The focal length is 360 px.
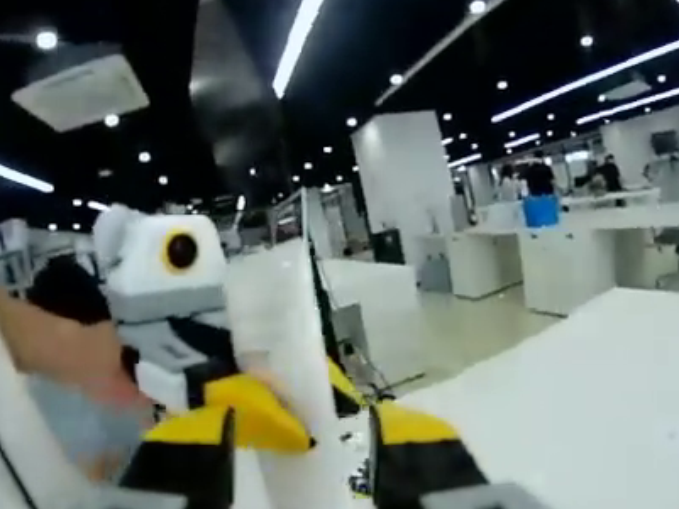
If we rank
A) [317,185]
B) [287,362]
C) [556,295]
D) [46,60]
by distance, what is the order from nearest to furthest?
[287,362]
[46,60]
[556,295]
[317,185]

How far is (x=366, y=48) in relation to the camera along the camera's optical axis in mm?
3146

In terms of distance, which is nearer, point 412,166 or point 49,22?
point 49,22

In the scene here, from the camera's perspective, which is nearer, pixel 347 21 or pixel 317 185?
pixel 347 21

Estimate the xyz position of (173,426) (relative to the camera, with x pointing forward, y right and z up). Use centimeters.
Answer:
(8.6, -4.7, -5.1)

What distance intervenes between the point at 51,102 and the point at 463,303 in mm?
4301

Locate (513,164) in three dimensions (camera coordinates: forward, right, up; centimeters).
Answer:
(496.6, 275.8, 138.1)

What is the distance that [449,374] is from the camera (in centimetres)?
215.7

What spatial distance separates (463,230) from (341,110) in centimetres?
230.7

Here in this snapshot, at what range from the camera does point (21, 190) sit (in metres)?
3.142

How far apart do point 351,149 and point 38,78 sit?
4447 millimetres

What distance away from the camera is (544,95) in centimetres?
440.3

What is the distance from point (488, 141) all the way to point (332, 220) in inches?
114.47

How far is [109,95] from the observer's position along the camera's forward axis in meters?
2.154

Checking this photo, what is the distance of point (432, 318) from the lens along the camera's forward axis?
3390mm

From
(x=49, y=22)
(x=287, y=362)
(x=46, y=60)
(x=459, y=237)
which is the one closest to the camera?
(x=287, y=362)

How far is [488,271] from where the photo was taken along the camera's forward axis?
3.704 m

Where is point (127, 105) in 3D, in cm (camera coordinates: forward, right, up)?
(242.1, -176.2, 127.6)

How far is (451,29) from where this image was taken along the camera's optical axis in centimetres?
282.9

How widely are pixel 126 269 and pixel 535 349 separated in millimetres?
764

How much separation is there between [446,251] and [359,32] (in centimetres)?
263.2

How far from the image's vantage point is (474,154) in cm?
529.8

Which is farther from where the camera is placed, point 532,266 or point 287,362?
point 532,266
